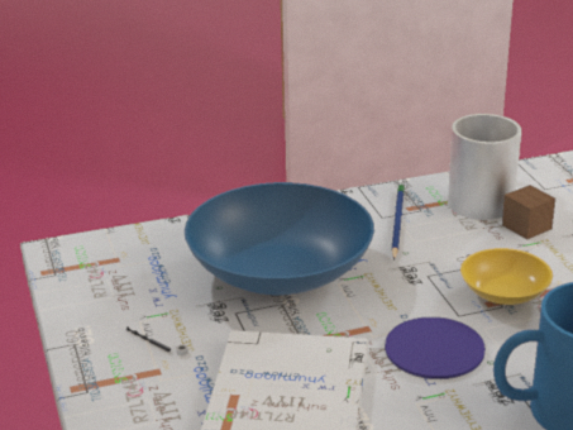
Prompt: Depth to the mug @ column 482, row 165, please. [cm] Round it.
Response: That's 116 cm.

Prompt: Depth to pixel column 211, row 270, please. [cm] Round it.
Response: That's 104 cm.

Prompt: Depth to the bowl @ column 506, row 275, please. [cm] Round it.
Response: That's 109 cm.

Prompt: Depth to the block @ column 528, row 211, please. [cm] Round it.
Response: That's 114 cm.

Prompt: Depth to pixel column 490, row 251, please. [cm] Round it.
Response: That's 109 cm.

